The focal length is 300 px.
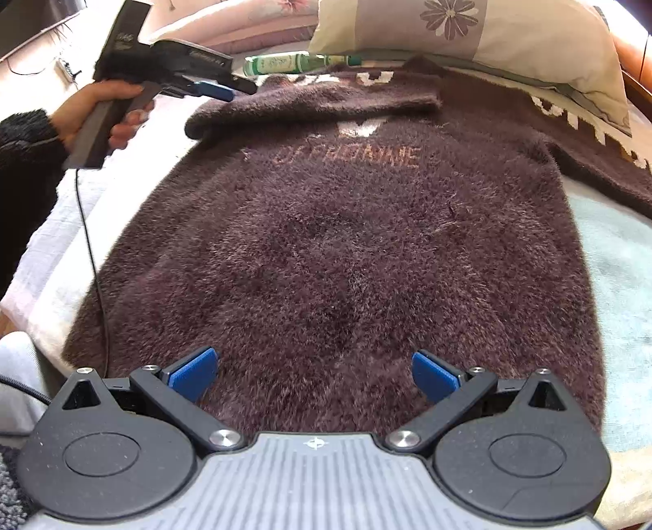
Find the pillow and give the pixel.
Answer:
(509,36)

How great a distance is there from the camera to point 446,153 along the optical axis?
0.256 meters

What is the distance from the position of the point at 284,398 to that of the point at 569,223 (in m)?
0.256

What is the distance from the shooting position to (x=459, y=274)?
0.186 meters

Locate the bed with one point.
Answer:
[611,261]

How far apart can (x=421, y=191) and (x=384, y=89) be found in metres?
0.211

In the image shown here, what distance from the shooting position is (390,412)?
149 mm

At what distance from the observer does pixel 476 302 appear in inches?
6.82

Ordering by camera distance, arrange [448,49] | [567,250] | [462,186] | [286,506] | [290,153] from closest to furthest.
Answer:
1. [286,506]
2. [567,250]
3. [462,186]
4. [290,153]
5. [448,49]

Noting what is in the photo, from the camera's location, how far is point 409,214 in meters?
0.222

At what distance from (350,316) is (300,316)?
3.2 cm

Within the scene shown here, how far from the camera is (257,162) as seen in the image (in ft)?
0.993

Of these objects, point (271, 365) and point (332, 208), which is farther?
point (332, 208)

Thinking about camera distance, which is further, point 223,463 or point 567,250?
point 567,250

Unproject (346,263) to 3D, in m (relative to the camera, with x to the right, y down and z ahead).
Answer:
(0.021, -0.009, 0.207)

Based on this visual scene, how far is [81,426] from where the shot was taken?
4.6cm

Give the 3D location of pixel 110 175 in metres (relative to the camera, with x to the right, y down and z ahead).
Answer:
(-0.355, -0.177, 0.412)

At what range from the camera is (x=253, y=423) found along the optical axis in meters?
0.160

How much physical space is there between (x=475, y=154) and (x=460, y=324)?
18.2cm
